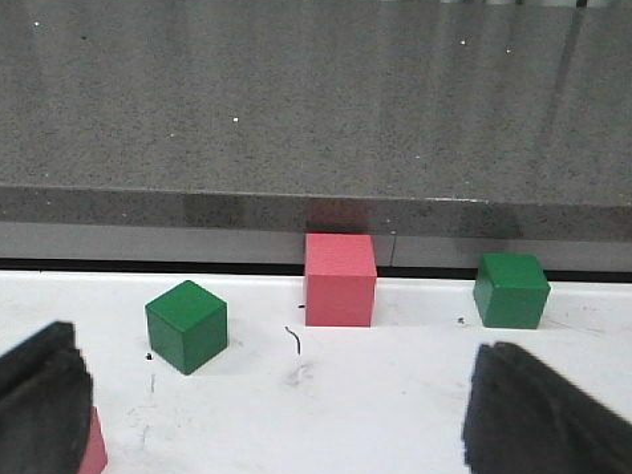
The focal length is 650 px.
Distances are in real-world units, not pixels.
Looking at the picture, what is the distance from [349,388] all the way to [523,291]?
0.174 meters

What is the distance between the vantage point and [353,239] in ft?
1.936

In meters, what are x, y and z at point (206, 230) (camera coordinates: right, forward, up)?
(-0.103, 0.609, 0.006)

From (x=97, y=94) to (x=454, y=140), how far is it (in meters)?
0.401

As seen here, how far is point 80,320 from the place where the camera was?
573 mm

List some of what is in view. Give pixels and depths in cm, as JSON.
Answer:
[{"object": "grey ledge", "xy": [294, 98], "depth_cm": 75.4}, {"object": "red cube", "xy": [341, 279], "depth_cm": 55.0}]

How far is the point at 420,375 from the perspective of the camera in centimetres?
54.2

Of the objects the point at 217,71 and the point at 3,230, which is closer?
the point at 3,230

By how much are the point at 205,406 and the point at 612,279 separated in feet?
1.369

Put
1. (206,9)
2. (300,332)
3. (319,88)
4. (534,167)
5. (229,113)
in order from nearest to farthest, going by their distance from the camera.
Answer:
(300,332) < (534,167) < (229,113) < (319,88) < (206,9)

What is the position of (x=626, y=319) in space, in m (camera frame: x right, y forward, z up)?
(0.283, 0.611, -0.075)

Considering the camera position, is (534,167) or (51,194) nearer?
(51,194)

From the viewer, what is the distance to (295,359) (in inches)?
21.59

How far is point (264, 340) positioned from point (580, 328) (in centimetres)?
28.4

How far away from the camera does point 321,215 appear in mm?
598

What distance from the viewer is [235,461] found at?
0.464 meters

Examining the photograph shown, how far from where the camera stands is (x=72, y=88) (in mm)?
748

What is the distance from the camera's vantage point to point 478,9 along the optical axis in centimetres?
107.9
